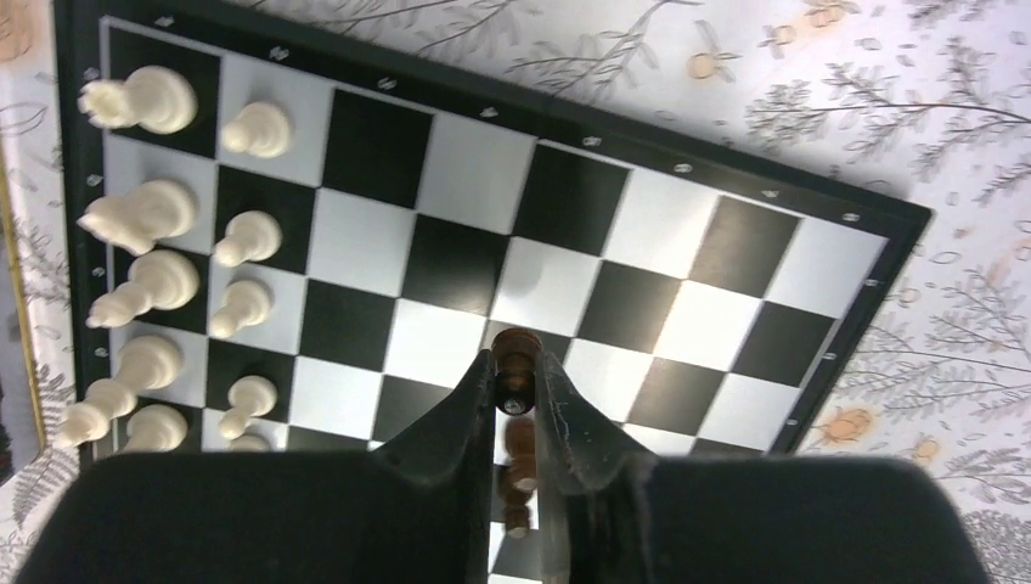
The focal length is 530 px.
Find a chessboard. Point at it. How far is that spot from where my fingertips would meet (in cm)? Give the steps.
Where the fingertips would meet: at (517, 362), depth ≈ 14.9 cm
Chessboard: at (456, 209), depth ≈ 17.2 cm
Ahead = object depth − fingertip depth = 17.2 − 14.9 = 2.3 cm
Right of the fingertips ≈ -2.0 cm
Down from the fingertips ≈ -4.7 cm
Distance = √(ahead² + right² + down²) = √(2.3² + (-2.0)² + (-4.7)²) = 5.6 cm
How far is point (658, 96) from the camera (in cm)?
17.7
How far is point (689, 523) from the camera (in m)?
0.03
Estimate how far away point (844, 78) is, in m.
0.18
